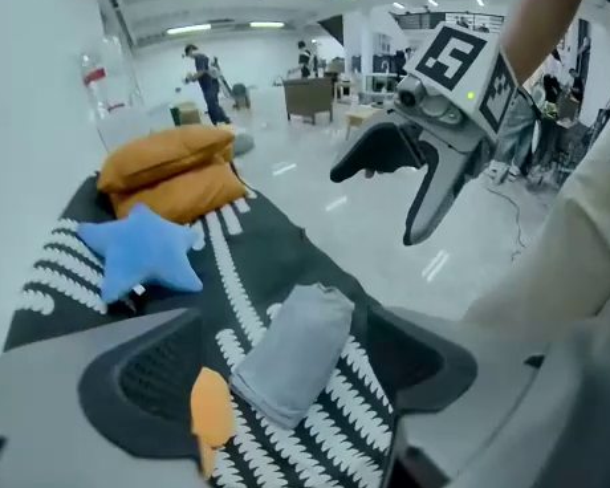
is pixel (313, 259) behind pixel (423, 131) depth-wise
(yes/no) -> Yes.
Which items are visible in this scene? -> The scene contains stacked cushions, a star-shaped pillow, a folded cloth item, a patterned cover, gripper devices, and people in the background.
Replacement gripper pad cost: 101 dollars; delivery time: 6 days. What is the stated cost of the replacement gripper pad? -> 101 dollars.
Estimate the distance from the camera to the point at (295, 354). A rough figure will do. Say it as you would aloud. -> Sixteen inches.
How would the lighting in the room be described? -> Bright indoor lighting.
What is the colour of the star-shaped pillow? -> Blue.
What is the depth value of pixel (108, 216)? A rough figure will do. Say it as you would aloud. -> Twenty inches.
